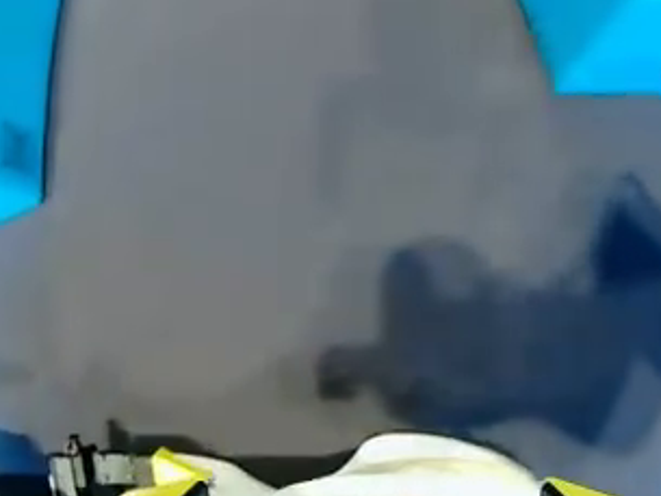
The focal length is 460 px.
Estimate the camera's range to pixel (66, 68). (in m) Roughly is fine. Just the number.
0.34

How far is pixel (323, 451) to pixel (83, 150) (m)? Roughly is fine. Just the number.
0.30

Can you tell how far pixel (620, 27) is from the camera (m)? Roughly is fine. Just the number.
0.19

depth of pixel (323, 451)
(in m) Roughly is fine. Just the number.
0.28

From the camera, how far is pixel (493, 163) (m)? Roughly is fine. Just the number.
0.29

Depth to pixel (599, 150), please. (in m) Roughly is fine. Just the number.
0.29

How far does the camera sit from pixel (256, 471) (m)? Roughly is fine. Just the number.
0.29

